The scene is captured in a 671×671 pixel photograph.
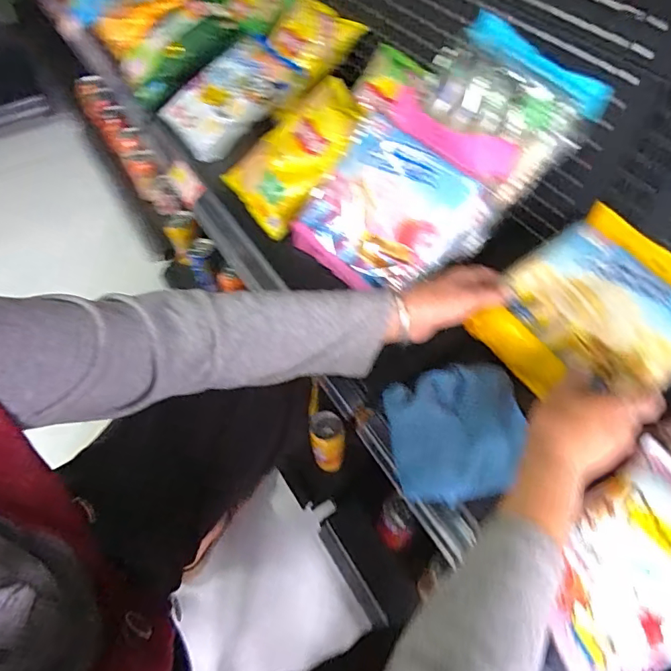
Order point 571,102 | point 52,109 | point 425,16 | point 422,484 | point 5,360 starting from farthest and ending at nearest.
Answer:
1. point 52,109
2. point 425,16
3. point 571,102
4. point 422,484
5. point 5,360

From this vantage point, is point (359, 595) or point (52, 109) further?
point (52, 109)

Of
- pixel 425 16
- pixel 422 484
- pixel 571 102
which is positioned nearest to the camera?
pixel 422 484

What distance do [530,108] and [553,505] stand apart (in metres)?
0.428

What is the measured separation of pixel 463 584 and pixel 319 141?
55.6 centimetres

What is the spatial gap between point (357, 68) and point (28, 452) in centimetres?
73.6

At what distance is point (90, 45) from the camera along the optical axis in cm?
101.3

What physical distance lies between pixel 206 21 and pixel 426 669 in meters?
0.972

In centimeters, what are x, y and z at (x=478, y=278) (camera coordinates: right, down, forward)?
(15.9, -6.3, 51.0)

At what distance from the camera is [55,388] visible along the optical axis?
1.113ft

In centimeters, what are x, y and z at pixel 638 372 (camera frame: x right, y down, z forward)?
(30.0, 3.7, 45.3)

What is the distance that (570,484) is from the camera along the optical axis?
0.337 meters

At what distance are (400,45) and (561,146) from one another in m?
0.320

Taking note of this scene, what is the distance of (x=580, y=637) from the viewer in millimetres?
368

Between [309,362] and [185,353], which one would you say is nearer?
[185,353]

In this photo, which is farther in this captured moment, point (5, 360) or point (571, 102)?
point (571, 102)

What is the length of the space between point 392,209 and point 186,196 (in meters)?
0.373

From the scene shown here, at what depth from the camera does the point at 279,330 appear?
17.33 inches

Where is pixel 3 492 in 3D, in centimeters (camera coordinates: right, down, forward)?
(-21.1, 10.0, 29.1)

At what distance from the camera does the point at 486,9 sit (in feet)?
1.792

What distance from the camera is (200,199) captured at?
713 millimetres

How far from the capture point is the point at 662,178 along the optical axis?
0.481 m

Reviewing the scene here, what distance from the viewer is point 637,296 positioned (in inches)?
19.30
